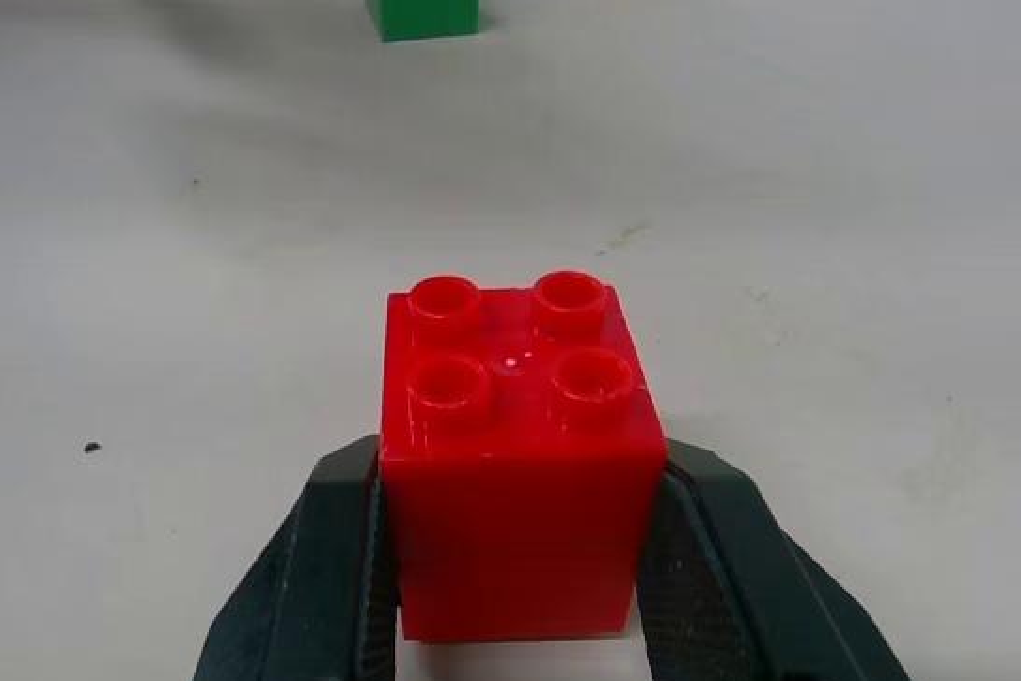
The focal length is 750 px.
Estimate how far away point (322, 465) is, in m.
0.080
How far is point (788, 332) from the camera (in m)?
0.139
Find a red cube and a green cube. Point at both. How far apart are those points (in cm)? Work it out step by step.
Red cube: at (521, 452), depth ≈ 7.6 cm
Green cube: at (408, 8), depth ≈ 21.7 cm
Difference across the image ≈ 11.7 cm
Depth difference = 21.7 − 7.6 = 14.1 cm
Straight-line distance = √(difference across the image² + depth difference²) = √(11.7² + 14.1²) = 18.3 cm
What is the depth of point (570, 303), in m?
0.091
